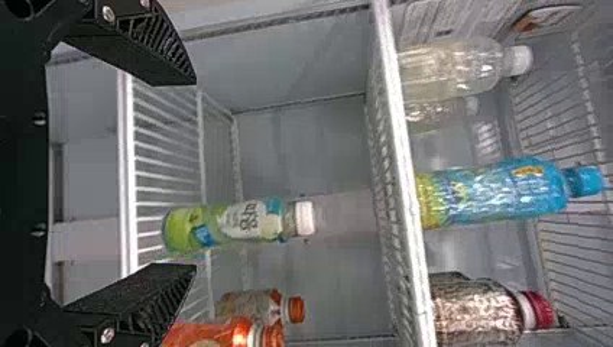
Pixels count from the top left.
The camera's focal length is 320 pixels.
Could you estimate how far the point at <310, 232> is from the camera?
0.366 meters
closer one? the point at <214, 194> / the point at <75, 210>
The point at <214, 194>
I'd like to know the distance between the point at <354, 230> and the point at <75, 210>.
0.651 meters
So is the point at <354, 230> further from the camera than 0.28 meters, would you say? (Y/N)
Y
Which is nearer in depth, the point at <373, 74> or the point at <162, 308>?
The point at <162, 308>
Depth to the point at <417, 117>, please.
0.453 meters
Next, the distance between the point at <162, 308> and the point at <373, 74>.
0.399 meters
